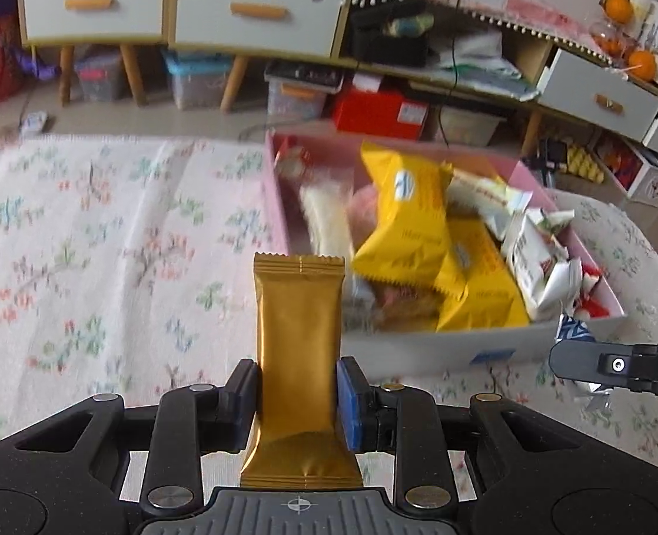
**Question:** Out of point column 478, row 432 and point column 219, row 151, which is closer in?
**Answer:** point column 478, row 432

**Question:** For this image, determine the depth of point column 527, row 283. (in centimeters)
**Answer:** 26.8

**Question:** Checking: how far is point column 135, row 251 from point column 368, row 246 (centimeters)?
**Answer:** 16.0

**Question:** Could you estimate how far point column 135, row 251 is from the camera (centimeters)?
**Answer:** 28.6

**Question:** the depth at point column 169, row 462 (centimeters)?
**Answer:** 6.8

